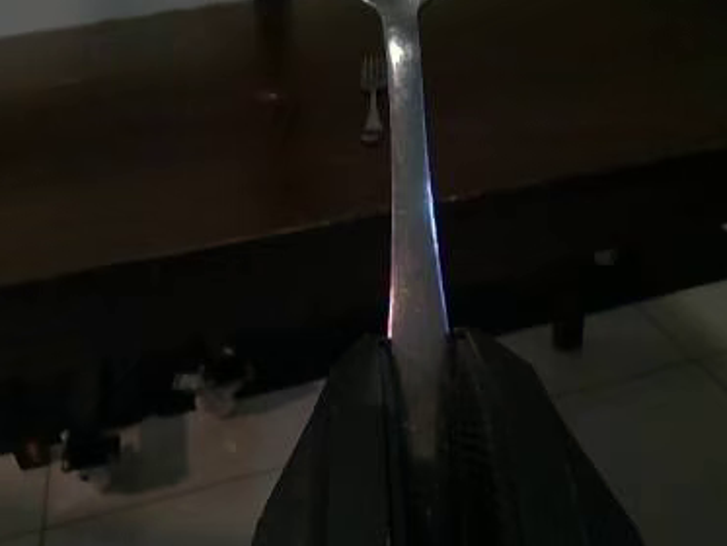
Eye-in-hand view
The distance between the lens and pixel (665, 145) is 429 millimeters.
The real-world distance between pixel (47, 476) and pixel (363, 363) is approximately 1198 millimeters.
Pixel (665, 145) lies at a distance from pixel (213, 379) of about 915 millimeters.
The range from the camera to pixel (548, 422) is 86 millimeters.
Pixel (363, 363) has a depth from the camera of 97 millimeters.
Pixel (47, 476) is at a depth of 1159 millimeters.
